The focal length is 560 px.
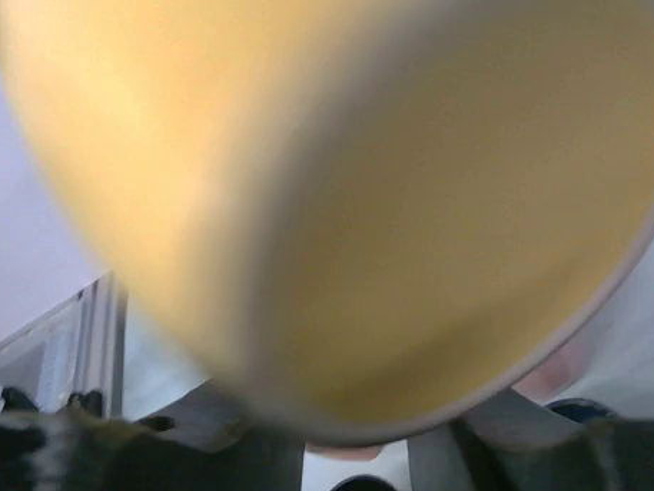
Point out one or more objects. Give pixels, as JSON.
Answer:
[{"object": "mug", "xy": [368, 166]}]

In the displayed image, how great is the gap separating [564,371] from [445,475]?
15.55 inches

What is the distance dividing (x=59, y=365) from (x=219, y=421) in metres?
0.787

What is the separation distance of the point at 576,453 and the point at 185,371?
0.641 meters

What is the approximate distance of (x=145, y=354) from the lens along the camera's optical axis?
692mm

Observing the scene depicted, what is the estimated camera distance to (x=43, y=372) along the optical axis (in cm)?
78.0

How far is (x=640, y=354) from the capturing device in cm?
39.7

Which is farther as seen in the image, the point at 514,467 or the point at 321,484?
the point at 321,484

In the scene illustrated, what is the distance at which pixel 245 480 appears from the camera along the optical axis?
0.062m

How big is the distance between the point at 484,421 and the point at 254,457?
0.031 meters

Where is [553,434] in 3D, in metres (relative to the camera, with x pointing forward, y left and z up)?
(0.065, -0.027, -0.023)

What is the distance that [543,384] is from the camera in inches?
15.99

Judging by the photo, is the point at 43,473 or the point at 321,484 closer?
the point at 43,473

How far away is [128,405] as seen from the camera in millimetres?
653

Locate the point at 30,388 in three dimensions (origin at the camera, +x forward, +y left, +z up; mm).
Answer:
(773, 400, -194)

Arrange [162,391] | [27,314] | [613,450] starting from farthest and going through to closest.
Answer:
[27,314] → [162,391] → [613,450]

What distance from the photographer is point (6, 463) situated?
1.35 inches

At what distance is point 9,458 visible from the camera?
3.4 cm
